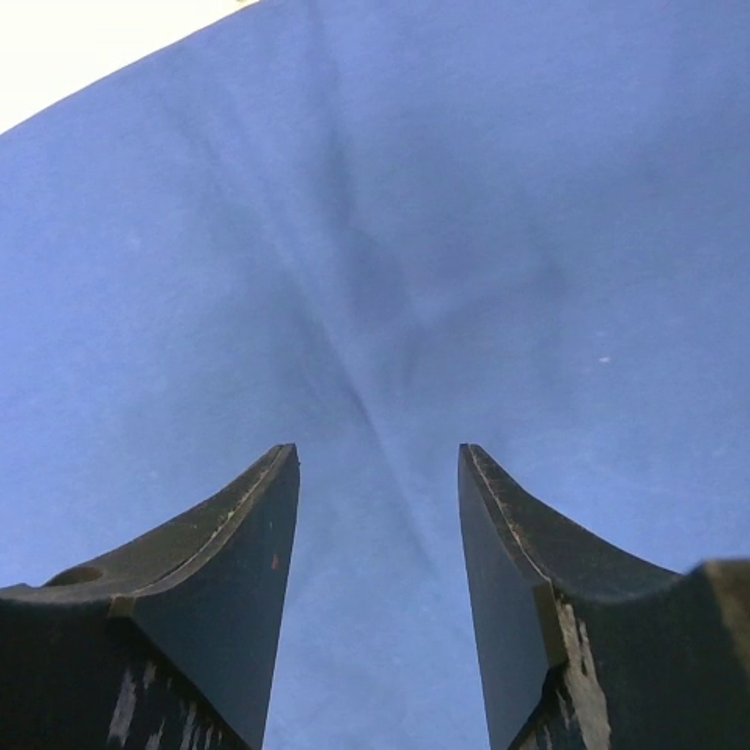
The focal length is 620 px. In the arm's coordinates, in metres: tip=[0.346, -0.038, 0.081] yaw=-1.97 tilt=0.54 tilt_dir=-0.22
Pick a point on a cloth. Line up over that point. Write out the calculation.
Cloth: pixel (575, 238)
Spot straight below the gripper: (403, 370)
Offset right in the picture ≈ 0.054 m
Offset up in the picture ≈ 0.046 m
Picture right, in the arm's axes = (cos(yaw), sin(yaw)) = (cos(-1.97), sin(-1.97)) = (-0.389, -0.921)
Picture up, in the arm's axes = (-sin(yaw), cos(yaw)) = (0.921, -0.389)
Move = offset right × picture right + offset up × picture up = 0.054 × (-0.389, -0.921) + 0.046 × (0.921, -0.389) = (0.021, -0.068) m
Goal = tip + move = (0.346, -0.038) + (0.021, -0.068) = (0.367, -0.106) m
Distance to move = √(0.021² + (-0.068)²) = 0.071 m
Lined up to begin with (within 0.02 m)? 0.071 ≥ 0.02, so no
